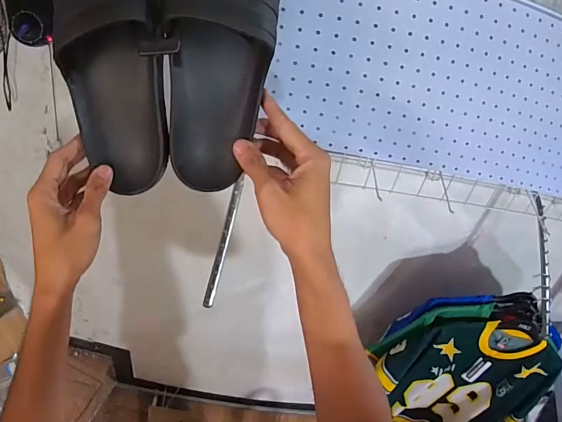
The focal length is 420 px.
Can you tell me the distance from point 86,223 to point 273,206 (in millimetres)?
170

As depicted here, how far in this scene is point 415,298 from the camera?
134.8 cm

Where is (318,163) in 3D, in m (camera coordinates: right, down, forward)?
(0.035, -0.042, 0.382)

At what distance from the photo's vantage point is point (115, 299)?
45.81 inches

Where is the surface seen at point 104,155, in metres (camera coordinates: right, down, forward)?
(-0.171, -0.053, 0.380)

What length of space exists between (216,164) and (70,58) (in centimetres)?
17.2

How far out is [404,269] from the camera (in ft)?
4.066

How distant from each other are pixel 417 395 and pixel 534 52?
0.878 m

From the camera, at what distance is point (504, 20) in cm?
48.3

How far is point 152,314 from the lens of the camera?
1.186 metres

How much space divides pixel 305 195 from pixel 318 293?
8.8cm

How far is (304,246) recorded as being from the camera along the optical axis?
370 millimetres

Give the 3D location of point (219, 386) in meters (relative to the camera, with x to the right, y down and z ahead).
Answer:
(-0.188, 0.639, 1.431)

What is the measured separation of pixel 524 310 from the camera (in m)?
0.787

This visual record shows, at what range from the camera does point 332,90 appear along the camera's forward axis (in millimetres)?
581

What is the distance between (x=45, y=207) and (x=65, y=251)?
1.79 inches

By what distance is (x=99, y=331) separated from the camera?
4.177ft
